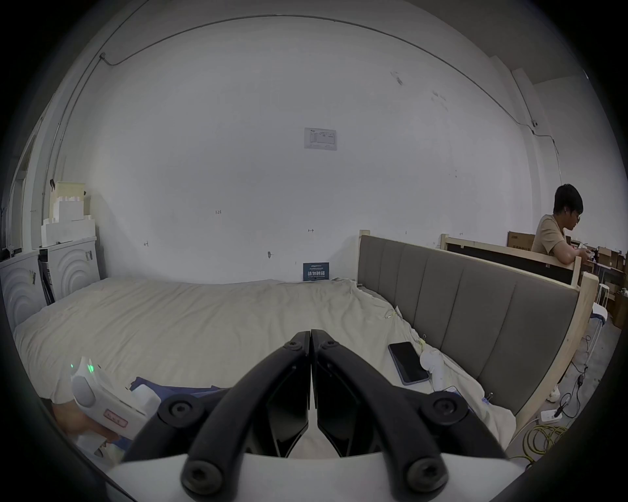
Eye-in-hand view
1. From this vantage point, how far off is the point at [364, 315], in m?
0.704 metres
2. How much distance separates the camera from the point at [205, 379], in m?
0.353 metres
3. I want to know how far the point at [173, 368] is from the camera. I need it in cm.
35.3 centimetres
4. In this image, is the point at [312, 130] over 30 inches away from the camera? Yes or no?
yes
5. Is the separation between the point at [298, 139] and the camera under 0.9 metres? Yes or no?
no
